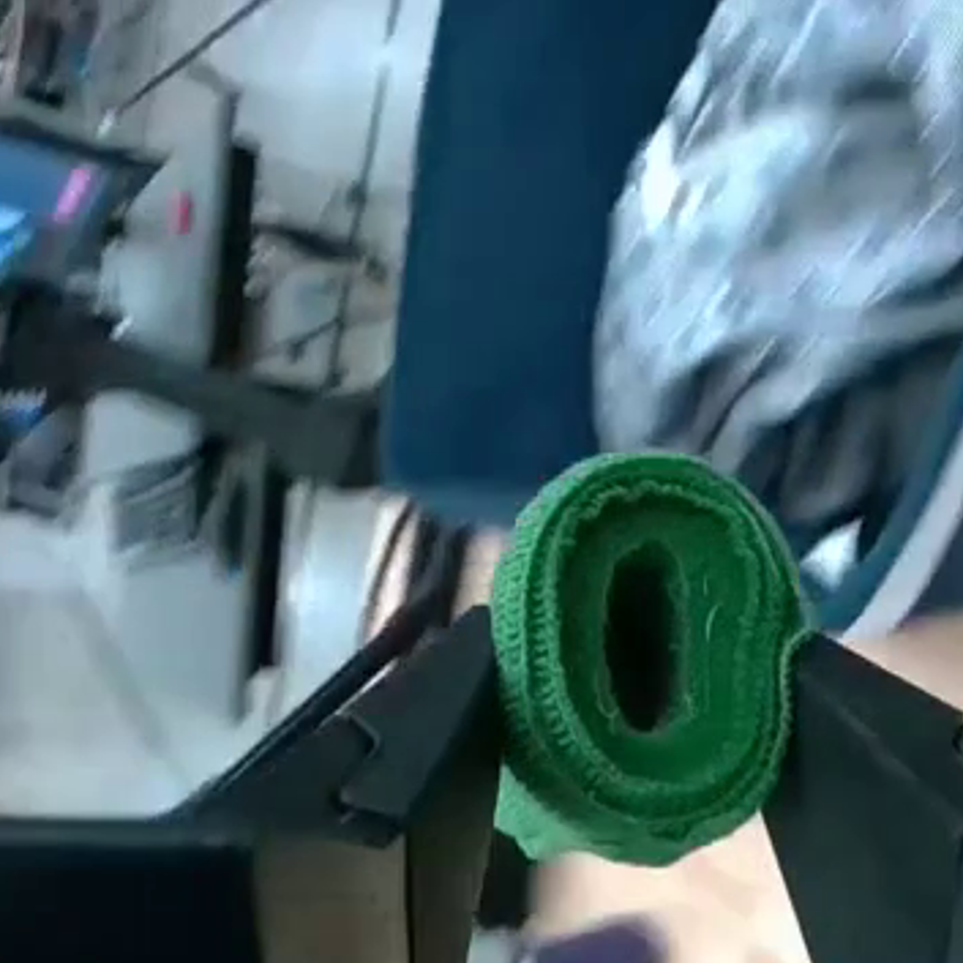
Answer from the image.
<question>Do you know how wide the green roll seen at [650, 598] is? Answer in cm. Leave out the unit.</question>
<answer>3.0</answer>
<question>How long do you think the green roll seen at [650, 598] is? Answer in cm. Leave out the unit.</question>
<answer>4.1</answer>
